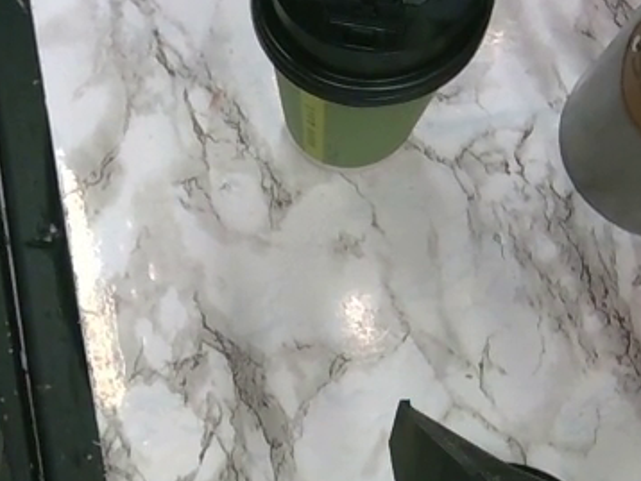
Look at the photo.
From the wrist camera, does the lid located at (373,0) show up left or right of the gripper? right
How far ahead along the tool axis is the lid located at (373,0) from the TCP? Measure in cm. approx. 16.8 centimetres
